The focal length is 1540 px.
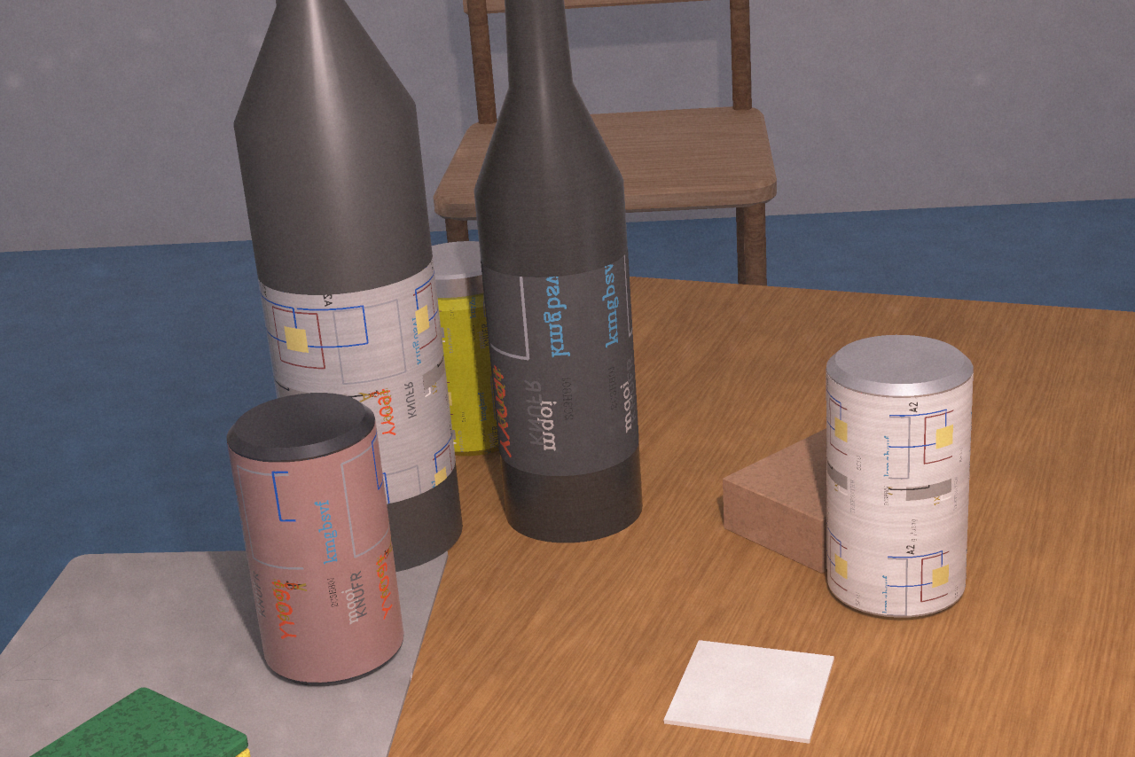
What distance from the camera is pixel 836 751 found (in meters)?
0.639

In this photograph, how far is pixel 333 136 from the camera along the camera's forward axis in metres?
0.705

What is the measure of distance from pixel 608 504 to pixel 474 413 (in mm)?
128

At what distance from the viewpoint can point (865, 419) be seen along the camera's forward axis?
0.688m

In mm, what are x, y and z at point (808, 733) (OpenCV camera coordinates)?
(102, 150, 648)

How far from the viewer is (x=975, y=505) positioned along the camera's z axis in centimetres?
82.3

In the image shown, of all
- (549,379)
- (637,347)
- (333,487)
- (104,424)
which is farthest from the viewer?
(104,424)

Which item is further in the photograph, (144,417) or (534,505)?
(144,417)

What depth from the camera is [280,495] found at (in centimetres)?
66.3

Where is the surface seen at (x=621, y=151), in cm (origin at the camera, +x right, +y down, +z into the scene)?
(7.3, -31.0, 209.8)

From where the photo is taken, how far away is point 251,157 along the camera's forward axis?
723 millimetres

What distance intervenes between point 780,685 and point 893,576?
7.9cm

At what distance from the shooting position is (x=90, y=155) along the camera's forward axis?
334.0cm

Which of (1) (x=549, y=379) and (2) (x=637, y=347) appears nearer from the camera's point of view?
(1) (x=549, y=379)

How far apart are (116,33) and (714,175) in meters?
1.765

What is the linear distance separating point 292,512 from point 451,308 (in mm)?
241

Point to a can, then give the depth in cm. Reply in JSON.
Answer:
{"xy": [317, 537], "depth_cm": 67.1}

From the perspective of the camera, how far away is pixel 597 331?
77.5cm
